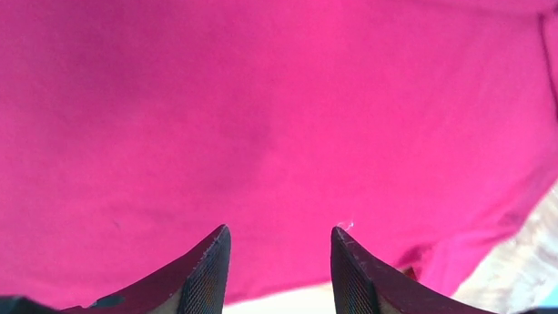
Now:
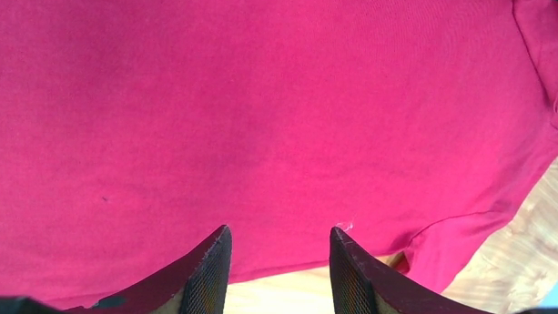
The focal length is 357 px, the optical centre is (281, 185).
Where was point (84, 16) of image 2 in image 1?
[101, 39]
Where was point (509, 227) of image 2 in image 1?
[515, 238]
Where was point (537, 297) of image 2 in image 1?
[535, 301]
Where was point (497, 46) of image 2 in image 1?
[519, 63]
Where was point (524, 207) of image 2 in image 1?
[531, 218]
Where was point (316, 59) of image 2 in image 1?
[339, 79]
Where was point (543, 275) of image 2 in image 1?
[543, 281]
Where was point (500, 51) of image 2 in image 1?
[522, 68]
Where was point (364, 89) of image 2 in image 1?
[385, 108]
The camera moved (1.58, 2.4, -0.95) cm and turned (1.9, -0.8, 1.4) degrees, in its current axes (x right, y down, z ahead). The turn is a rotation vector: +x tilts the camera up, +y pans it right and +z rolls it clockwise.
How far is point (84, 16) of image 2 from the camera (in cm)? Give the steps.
Match in image 1: (101, 39)
Lens distortion: small
With the camera's turn undone = (101, 39) rotated by (-1.9, 0.8, -1.4) degrees = (106, 58)
Shift in y = 58 - 16 = 42 px
Pixels from centre = 58 - 185 = -127 px
Depth = (focal length × move down - pixels from centre × move ahead) / shift = (357 × 2.4 - (-127) × (-0.95)) / 42 = (856.8 - 120.65) / 42 = 736.15 / 42 = 17.5 cm
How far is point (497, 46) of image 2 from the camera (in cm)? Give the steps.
Match in image 1: (519, 63)
Lens distortion: small
With the camera's turn undone = (519, 63) rotated by (-1.9, 0.8, -1.4) degrees = (521, 69)
Shift in x = 521 - 497 = 24 px
Pixels from centre = 521 - 281 = 240 px
Depth = (focal length × move right - pixels from centre × move ahead) / shift = (357 × 1.58 - 240 × (-0.95)) / 24 = (564.06 - (-228)) / 24 = 792.06 / 24 = 33.0 cm
